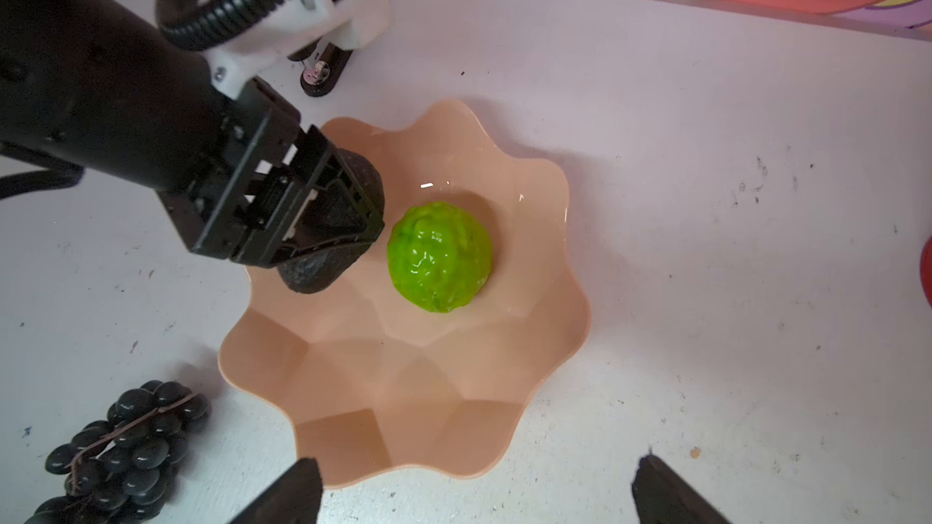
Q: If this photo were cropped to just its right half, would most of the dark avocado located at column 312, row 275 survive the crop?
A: no
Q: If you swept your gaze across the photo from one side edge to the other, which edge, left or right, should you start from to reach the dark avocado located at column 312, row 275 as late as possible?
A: right
